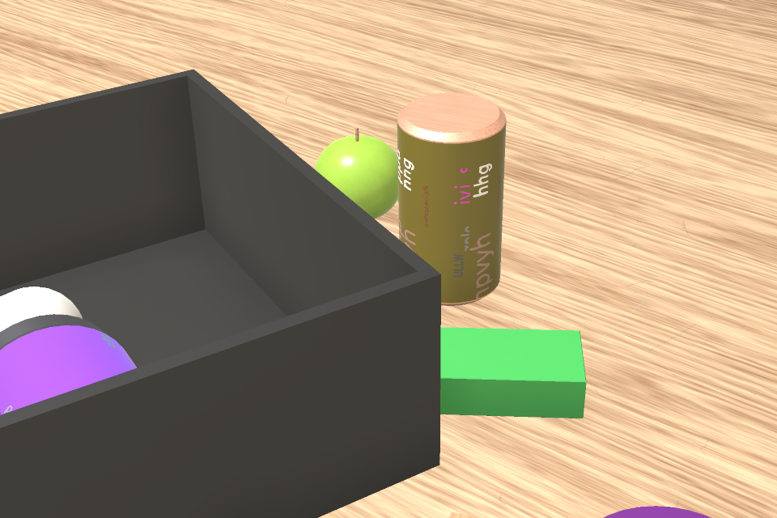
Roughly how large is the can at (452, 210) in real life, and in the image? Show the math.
Actual size ≈ 13.3 cm
Opposite edges: (452, 92), (452, 305)
Size in pixels = 305 − 92 = 213 px
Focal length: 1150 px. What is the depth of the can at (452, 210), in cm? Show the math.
Distance from the camera = focal length × actual size ÷ size in pixels = 1150 × 13.3 ÷ 213 = 71.8 cm
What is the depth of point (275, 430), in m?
0.537
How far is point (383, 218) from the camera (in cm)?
83.4
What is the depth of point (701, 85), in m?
1.024
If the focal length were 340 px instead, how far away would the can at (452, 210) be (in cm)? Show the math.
Distance from the camera = focal length × actual size ÷ size in pixels = 340 × 13.3 ÷ 213 = 21.2 cm
